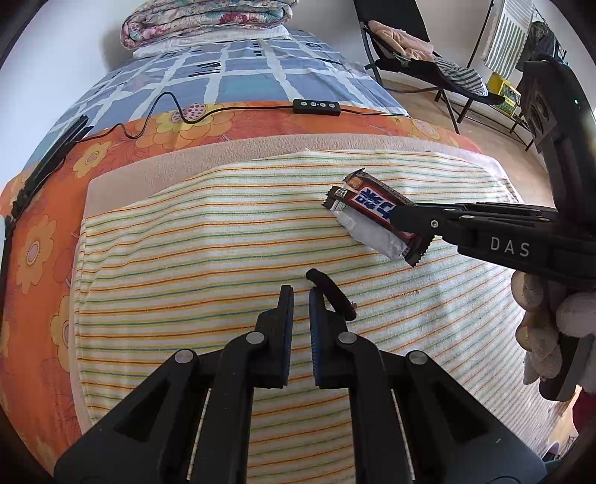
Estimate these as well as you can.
### In this picture, how far from the camera is point [159, 390]?
a: 0.048 m b: 0.028 m
a

### In this picture, how far from the camera is point [179, 167]?
a: 0.096 m b: 0.051 m c: 0.027 m d: 0.181 m
d

### In this picture, how far from the camera is point [266, 120]?
a: 0.262 m b: 0.474 m c: 0.860 m
a

